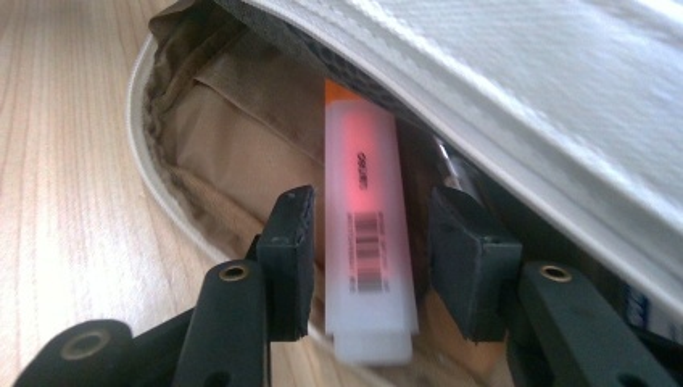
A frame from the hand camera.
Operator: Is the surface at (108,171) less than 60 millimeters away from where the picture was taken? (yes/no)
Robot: no
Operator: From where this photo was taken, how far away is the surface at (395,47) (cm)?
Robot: 6.7 centimeters
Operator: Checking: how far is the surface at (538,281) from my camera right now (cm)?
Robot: 6.3 centimeters
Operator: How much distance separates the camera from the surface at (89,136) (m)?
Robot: 0.142 meters
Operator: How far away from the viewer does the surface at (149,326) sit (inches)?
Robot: 4.5 inches
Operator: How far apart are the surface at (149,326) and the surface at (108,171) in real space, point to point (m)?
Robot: 0.063 meters
